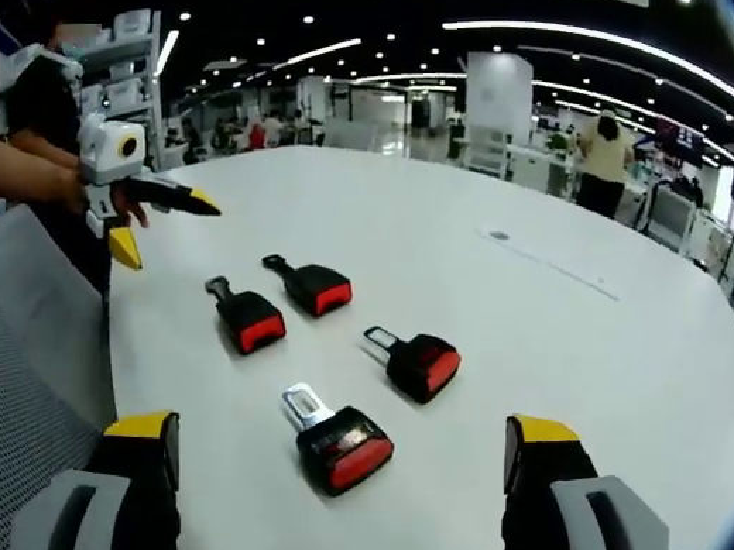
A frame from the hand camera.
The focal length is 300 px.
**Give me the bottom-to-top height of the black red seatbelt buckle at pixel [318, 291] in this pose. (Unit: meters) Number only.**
0.031

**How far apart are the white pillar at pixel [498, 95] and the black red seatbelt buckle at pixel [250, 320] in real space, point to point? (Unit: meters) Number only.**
5.705

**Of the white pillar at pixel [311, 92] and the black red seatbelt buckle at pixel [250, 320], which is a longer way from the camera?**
white pillar

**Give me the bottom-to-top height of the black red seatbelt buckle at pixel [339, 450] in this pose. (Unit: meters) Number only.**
0.032

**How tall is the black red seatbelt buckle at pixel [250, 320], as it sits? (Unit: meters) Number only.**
0.033

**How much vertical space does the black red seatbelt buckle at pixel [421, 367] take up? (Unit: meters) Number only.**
0.030

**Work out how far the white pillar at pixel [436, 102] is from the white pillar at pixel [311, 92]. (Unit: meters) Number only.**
2.633

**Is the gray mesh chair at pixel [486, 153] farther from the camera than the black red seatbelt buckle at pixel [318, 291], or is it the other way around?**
gray mesh chair

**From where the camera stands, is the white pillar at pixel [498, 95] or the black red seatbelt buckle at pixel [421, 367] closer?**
black red seatbelt buckle

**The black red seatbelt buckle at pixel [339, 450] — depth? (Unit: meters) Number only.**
0.156

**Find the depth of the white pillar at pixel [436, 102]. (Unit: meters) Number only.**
5.201

